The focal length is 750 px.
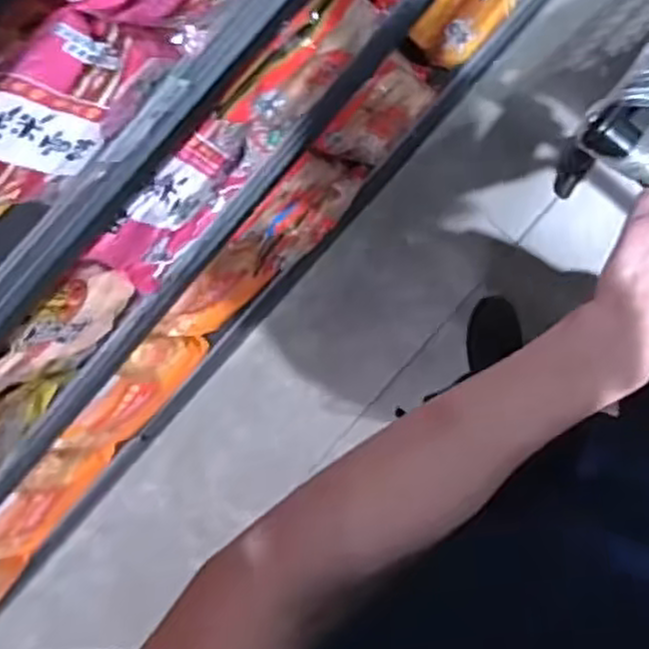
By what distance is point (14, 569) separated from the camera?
63.30 inches

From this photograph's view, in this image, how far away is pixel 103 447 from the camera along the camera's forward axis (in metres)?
1.495

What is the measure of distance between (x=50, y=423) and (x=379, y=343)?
24.45 inches

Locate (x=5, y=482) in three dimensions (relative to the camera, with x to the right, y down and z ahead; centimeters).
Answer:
(-40.4, 19.2, 117.0)

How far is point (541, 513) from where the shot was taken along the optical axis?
0.393 meters

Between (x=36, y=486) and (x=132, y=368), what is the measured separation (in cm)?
28.1

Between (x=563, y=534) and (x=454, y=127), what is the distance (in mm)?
1099

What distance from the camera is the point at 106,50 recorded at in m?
0.530

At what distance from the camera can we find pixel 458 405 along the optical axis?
0.388m

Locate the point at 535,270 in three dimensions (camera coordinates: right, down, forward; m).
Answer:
(0.411, -0.103, 1.414)

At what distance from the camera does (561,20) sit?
4.065 ft

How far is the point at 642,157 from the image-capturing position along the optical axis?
0.466m

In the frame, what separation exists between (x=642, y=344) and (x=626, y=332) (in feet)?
0.037

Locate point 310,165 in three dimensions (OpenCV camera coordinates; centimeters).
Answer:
(-1.7, -25.3, 118.6)

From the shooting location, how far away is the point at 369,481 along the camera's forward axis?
0.371 m

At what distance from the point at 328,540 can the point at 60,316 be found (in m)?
0.640

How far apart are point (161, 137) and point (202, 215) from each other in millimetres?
260

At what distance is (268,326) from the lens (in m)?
1.560
